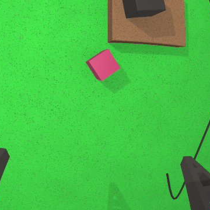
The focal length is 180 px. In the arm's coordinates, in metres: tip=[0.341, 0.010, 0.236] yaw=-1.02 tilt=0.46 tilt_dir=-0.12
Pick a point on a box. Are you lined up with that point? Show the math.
Box: pixel (148, 27)
Going straight down, the gripper lands at: (70, 106)
Gap right in the picture ≈ 0.091 m
Gap up in the picture ≈ 0.102 m
Picture right, in the arm's axes = (cos(yaw), sin(yaw)) = (cos(-1.02), sin(-1.02)) = (0.523, -0.852)
Picture up, in the arm's axes = (-sin(yaw), cos(yaw)) = (0.852, 0.523)
Move = gap right × picture right + gap up × picture up = 0.091 × (0.523, -0.852) + 0.102 × (0.852, 0.523) = (0.134, -0.024) m
Target = tip + move = (0.341, 0.010) + (0.134, -0.024) = (0.475, -0.014) m
Length of the move = √(0.134² + (-0.024)²) = 0.136 m
Lined up (within 0.02 m)? 0.136 ≥ 0.02, so no
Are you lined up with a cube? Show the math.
Cube: pixel (102, 65)
Going straight down, the gripper lands at: (70, 106)
Gap right in the picture ≈ 0.034 m
Gap up in the picture ≈ 0.051 m
Picture right, in the arm's axes = (cos(yaw), sin(yaw)) = (cos(-1.02), sin(-1.02)) = (0.523, -0.852)
Picture up, in the arm's axes = (-sin(yaw), cos(yaw)) = (0.852, 0.523)
Move = gap right × picture right + gap up × picture up = 0.034 × (0.523, -0.852) + 0.051 × (0.852, 0.523) = (0.061, -0.002) m
Target = tip + move = (0.341, 0.010) + (0.061, -0.002) = (0.402, 0.008) m
Length of the move = √(0.061² + (-0.002)²) = 0.061 m
Lined up (within 0.02 m)? 0.061 ≥ 0.02, so no
